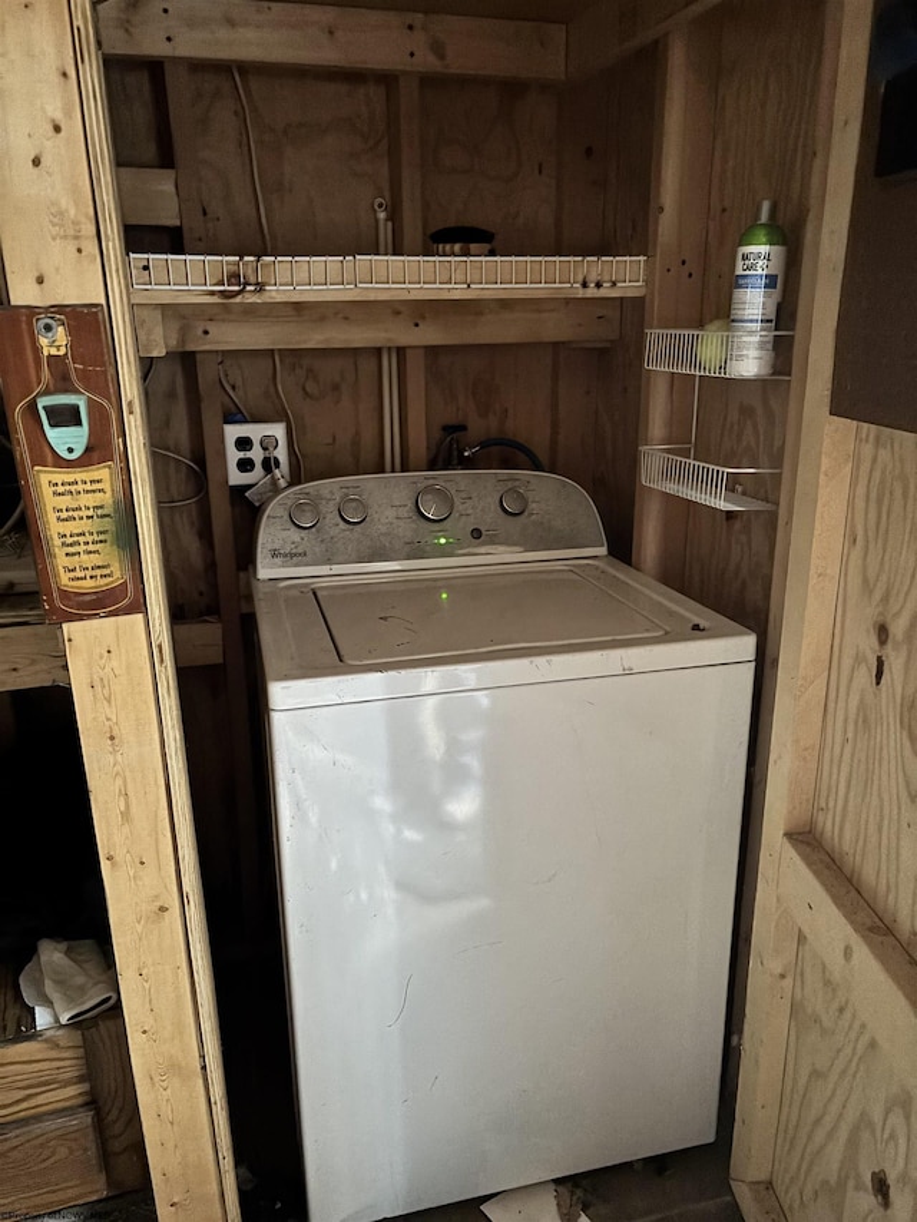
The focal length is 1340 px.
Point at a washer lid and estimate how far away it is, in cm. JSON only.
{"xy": [476, 631], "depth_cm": 193.0}
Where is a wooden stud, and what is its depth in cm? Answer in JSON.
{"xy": [221, 529], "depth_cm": 240.8}
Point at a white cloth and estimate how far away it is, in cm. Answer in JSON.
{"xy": [69, 980], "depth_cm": 194.7}
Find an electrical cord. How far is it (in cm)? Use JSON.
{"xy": [267, 251], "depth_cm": 233.7}
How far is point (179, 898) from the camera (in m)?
1.723
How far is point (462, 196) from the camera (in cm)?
241.3
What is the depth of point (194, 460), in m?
2.422
